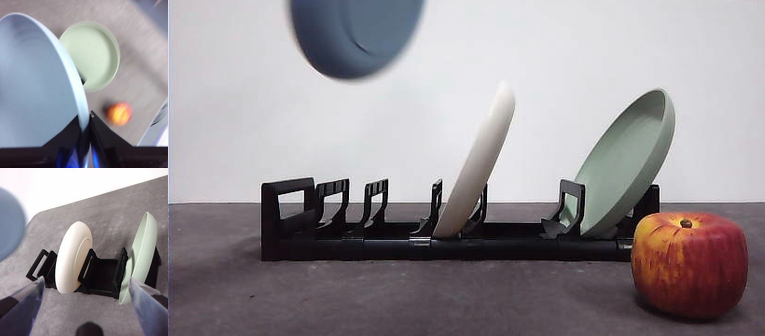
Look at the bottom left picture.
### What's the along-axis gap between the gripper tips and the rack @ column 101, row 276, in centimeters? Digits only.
29.5

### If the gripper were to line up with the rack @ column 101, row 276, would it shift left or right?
right

